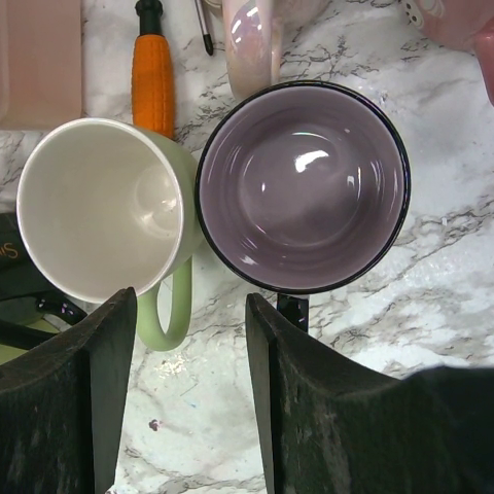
(1) To wedge a folded napkin into the gap between the pink mug near (x=490, y=51) and the purple-lined mug near (x=303, y=185), which side of the pink mug near (x=490, y=51) should it go against, from the camera's view: left or right?
Solution: left
(2) From the camera's view, is it untrue that the purple-lined mug near (x=303, y=185) is not to the right of the pink mug near (x=490, y=51)?
Solution: no
(3) Does moving the light green mug near (x=99, y=206) to the image centre require decreasing its x-coordinate?
Solution: no
(4) Suppose a check flags an error unless the light green mug near (x=99, y=206) sits left of the gripper from the camera's view. Would the check pass?
Solution: yes
